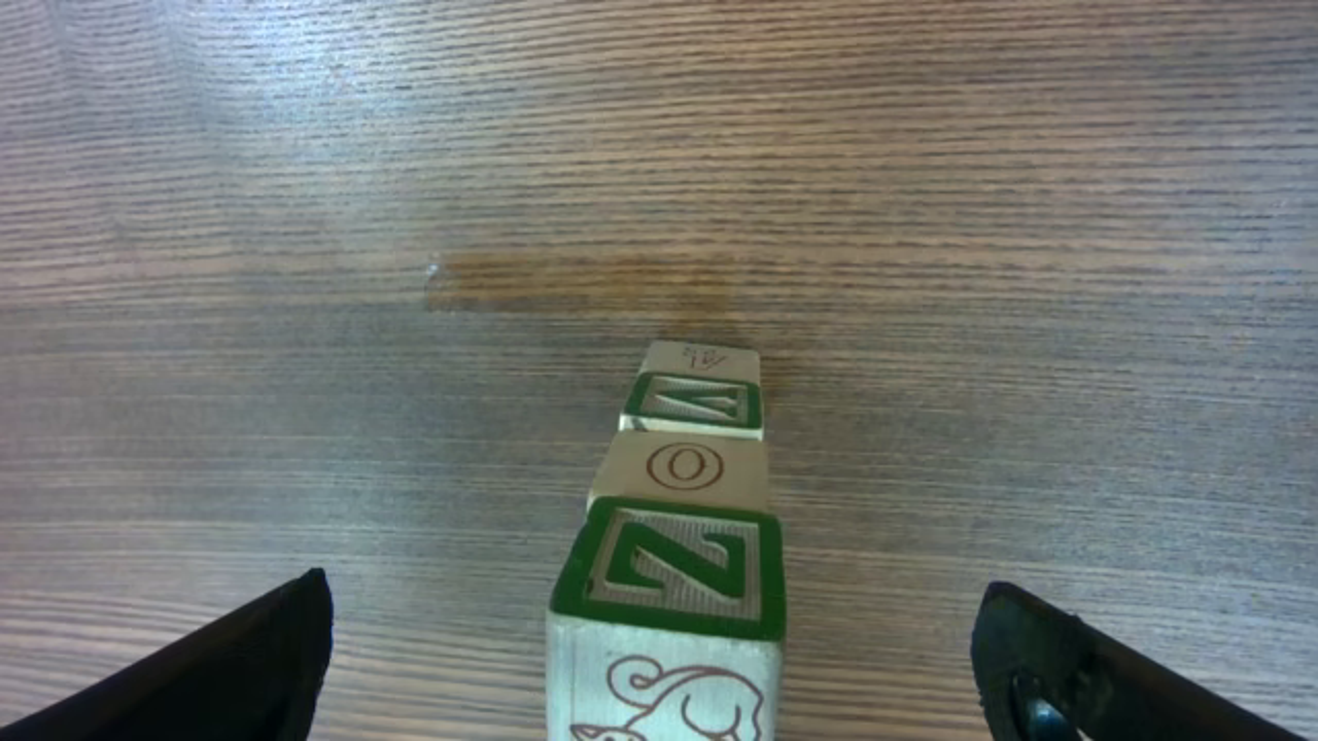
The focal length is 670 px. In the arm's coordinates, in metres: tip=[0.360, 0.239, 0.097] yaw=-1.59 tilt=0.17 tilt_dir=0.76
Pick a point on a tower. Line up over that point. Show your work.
Tower: at (670, 567)
Spot straight below the gripper: (651, 613)
Offset right in the image ~ 0.002 m
Offset up in the image ~ 0.008 m
Image right, in the arm's axes = (cos(yaw), sin(yaw)) = (cos(-1.59), sin(-1.59)) = (-0.019, -1.000)
Image up, in the arm's axes = (-sin(yaw), cos(yaw)) = (1.000, -0.019)
Move = offset right * image right + offset up * image up = 0.002 * (-0.019, -1.000) + 0.008 * (1.000, -0.019) = (0.008, -0.002) m
Target = tip + move = (0.360, 0.239) + (0.008, -0.002) = (0.368, 0.237) m
Length of the move = sqrt(0.008**2 + (-0.002)**2) = 0.008 m
Lined up to begin with (within 0.02 m)? 0.008 < 0.02, so yes
